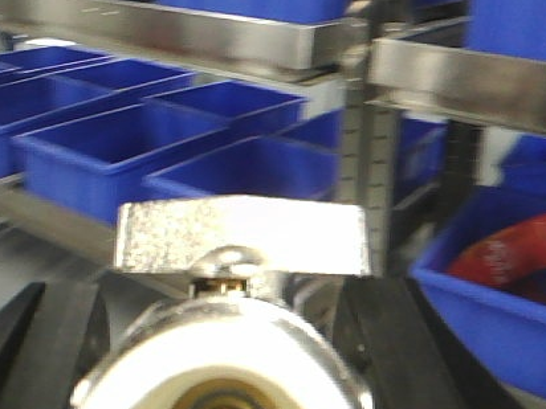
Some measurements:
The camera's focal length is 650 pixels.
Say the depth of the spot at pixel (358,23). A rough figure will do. approximately 111 cm
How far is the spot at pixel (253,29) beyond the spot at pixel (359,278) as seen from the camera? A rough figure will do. approximately 95 cm
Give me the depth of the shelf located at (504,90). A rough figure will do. approximately 93 cm
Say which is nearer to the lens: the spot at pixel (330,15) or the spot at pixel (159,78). the spot at pixel (330,15)
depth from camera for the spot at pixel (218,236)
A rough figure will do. approximately 15 cm
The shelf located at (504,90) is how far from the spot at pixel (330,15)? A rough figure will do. approximately 33 cm
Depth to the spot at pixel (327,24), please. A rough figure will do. approximately 108 cm
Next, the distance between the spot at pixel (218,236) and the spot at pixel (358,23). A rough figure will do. approximately 102 cm
